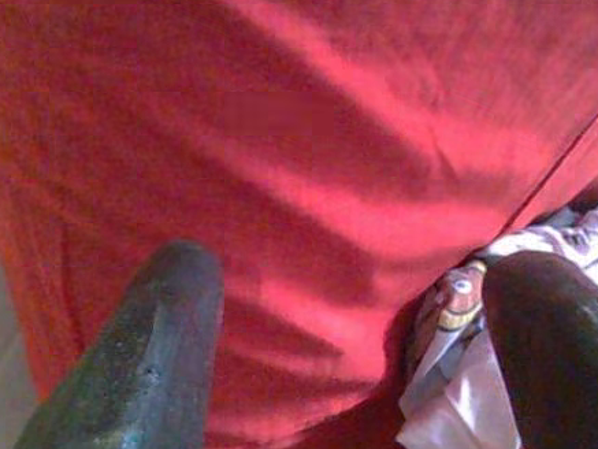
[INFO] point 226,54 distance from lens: 16 centimetres
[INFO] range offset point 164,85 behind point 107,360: 10 centimetres
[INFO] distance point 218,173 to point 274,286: 8 centimetres
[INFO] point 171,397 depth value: 7 centimetres
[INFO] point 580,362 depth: 7 centimetres
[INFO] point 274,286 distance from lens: 25 centimetres
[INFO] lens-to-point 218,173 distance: 19 centimetres
